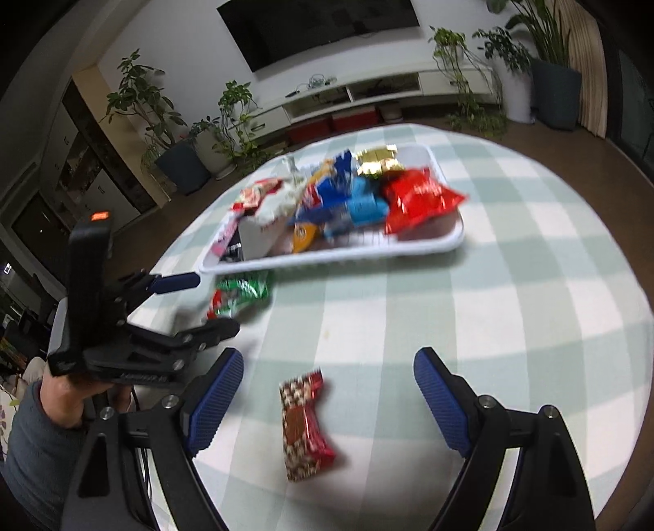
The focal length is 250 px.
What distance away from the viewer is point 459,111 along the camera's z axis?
132.5 cm

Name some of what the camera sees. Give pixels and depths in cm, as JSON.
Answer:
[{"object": "TV cabinet", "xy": [368, 90], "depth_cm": 136.8}]

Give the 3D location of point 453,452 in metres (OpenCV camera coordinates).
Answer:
(0.066, 0.089, 0.097)

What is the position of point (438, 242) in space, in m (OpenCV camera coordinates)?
(0.077, -0.027, 0.162)

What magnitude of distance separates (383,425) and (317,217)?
0.541 ft

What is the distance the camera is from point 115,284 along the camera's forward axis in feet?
0.52

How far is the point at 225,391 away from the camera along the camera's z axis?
8.7 cm

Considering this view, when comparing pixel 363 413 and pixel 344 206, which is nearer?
pixel 363 413

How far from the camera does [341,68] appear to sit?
52.18 inches

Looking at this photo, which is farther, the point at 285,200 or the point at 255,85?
the point at 255,85

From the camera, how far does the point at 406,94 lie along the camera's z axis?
123.1cm

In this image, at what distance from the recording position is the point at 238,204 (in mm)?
256

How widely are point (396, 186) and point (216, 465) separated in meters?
0.25

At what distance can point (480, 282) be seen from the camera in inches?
5.94

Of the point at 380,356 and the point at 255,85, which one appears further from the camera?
the point at 255,85

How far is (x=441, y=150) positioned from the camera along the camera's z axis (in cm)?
27.4

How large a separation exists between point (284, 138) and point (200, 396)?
204.9cm

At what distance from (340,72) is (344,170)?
1.81 m
